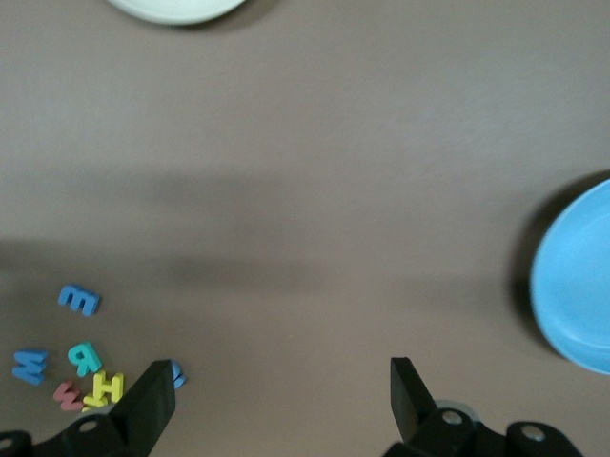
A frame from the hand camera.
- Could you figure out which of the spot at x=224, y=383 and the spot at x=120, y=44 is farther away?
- The spot at x=224, y=383 lies farther out.
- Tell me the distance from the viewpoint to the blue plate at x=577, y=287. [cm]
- 34.9 centimeters.
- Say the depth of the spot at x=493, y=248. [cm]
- I'd say 35.3 centimeters.
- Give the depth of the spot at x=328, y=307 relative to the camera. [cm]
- I'd say 37.5 centimeters.
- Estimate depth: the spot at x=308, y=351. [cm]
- Estimated at 38.5 centimeters.
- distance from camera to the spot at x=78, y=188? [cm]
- 36.5 centimeters.
